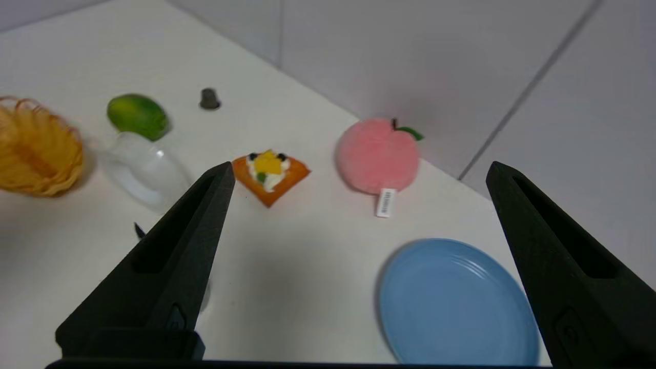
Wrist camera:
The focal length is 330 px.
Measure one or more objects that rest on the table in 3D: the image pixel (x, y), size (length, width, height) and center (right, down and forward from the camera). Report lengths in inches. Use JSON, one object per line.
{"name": "pink peach plush toy", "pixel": [374, 156], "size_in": [4.8, 4.5, 2.7], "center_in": [2.9, -1.3, 20.3]}

